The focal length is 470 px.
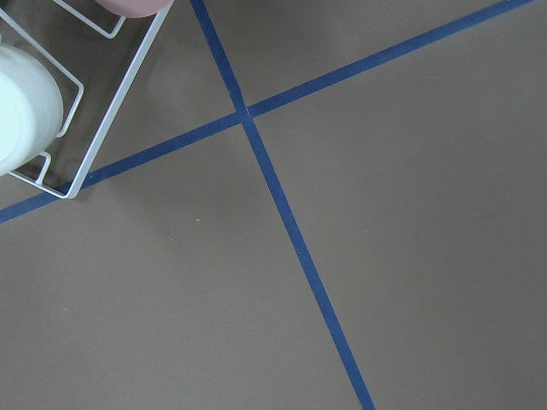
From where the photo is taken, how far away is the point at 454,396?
38.6cm

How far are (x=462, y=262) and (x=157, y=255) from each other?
25.2cm

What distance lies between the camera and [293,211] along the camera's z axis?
388mm

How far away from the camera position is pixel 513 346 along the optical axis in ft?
1.26

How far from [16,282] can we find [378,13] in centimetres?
36.9

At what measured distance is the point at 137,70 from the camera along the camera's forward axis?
389 millimetres

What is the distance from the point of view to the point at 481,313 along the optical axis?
0.39m

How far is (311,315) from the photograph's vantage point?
1.271 ft

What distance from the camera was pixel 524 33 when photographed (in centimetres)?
38.5

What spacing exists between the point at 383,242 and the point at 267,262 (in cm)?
9.7

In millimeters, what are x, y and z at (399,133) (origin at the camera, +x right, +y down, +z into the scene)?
(104, -59, 387)

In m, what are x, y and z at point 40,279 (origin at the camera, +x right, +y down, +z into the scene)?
(-0.191, 0.061, 0.390)

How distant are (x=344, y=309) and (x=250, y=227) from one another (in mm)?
103

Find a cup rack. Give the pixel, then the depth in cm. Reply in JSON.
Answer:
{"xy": [118, 103], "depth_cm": 38.7}

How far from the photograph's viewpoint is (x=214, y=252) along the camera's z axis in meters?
0.39
